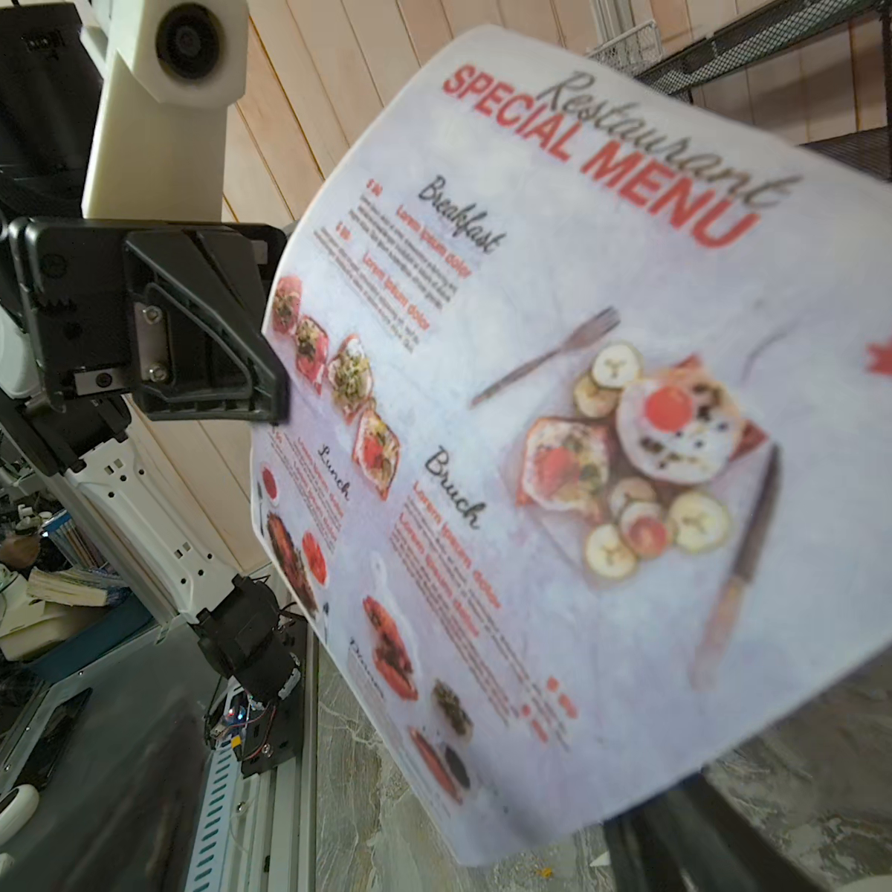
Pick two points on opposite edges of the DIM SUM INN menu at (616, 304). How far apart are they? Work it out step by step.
Physical size ≈ 13.3 cm
Edge pixels: (443, 49), (859, 663)
Size in pixels = √((859 − 443)² + (663 − 49)²) = 742 px
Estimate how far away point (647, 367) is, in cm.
7.5
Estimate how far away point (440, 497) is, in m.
0.102
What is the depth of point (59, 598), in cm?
83.4
